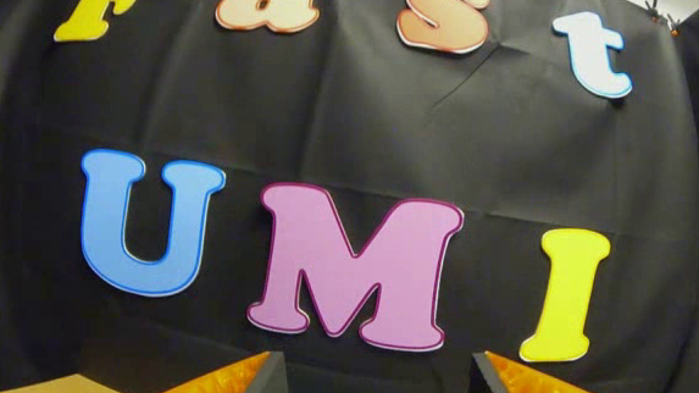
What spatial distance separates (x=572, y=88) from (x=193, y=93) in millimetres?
867

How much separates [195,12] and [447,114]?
0.629m

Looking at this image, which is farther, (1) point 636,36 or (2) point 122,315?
(1) point 636,36

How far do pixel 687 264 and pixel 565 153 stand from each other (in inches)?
20.04

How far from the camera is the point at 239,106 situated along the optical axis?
0.734 m

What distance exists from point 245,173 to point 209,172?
73 mm

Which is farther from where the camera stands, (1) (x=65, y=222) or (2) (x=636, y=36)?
(2) (x=636, y=36)

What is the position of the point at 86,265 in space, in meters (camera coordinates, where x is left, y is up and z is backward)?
(0.563, -0.171, -0.679)

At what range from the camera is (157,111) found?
0.717 meters

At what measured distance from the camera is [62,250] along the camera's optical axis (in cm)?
67.6

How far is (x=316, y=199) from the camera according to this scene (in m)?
0.700

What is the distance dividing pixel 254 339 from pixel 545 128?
2.544ft

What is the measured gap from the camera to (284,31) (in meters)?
0.771

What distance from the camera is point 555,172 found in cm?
73.8

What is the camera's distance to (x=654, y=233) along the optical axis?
2.370 ft

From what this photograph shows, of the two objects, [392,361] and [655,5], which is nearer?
[392,361]

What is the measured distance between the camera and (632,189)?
0.745 metres

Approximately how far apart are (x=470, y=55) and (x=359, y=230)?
1.657 feet

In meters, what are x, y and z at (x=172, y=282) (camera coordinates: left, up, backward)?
(0.343, -0.190, -0.682)

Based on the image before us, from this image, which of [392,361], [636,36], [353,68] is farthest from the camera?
[636,36]

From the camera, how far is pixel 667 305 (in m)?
0.689

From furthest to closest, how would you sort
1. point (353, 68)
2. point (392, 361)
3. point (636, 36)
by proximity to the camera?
point (636, 36), point (353, 68), point (392, 361)

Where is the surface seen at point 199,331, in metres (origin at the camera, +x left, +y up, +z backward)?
(0.295, -0.299, -0.680)
